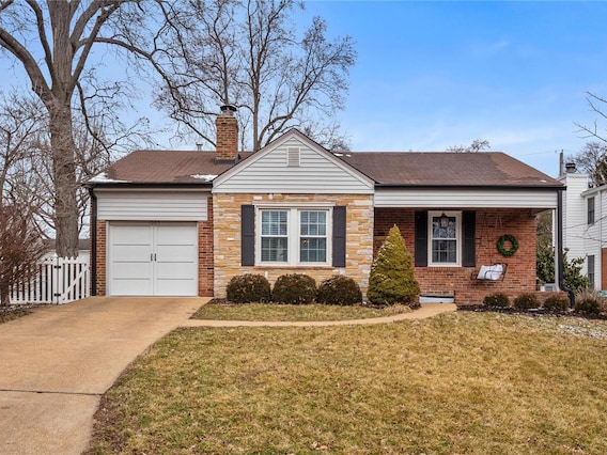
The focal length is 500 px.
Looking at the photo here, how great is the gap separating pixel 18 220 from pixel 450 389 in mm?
8859

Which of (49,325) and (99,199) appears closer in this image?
(49,325)

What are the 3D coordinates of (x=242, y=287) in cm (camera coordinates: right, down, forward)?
(-146, 144, 1185)

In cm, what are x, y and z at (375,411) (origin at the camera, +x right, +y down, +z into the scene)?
(77, 198, 536)

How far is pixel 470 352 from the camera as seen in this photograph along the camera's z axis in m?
7.76

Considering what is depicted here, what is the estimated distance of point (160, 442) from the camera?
450cm

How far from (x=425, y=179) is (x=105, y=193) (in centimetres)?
859

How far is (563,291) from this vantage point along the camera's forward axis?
13223 mm

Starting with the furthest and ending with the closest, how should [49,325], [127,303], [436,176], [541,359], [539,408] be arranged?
[436,176] > [127,303] > [49,325] > [541,359] > [539,408]

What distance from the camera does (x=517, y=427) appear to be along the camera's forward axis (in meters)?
5.21

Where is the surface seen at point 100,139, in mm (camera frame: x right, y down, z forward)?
(-8065, -3511, 19789)

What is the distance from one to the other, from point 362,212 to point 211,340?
249 inches

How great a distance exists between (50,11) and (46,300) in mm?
11083

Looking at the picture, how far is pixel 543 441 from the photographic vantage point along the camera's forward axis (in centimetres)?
494

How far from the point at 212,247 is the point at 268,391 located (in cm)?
801

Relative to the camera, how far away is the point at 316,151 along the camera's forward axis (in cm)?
1309

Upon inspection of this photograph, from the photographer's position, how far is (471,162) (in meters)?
15.2

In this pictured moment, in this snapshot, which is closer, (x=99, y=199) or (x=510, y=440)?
(x=510, y=440)

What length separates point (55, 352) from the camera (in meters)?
7.13

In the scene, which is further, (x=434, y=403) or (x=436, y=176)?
(x=436, y=176)

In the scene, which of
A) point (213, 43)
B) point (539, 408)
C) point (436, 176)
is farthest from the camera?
point (213, 43)

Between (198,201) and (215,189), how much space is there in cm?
64

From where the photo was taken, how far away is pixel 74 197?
16.2m
